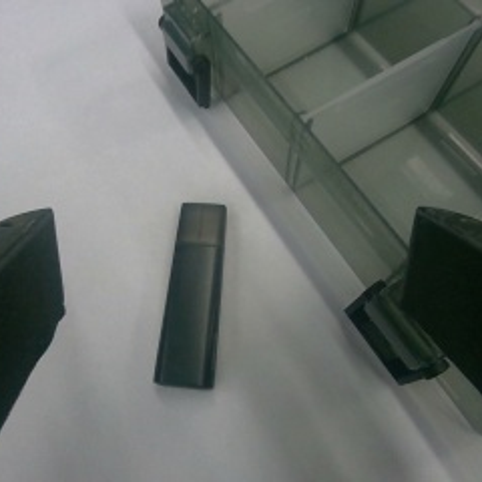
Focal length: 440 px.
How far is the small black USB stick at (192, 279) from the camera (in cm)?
14.4
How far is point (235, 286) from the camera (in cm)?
14.8
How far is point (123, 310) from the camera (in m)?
0.148
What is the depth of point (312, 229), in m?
0.152
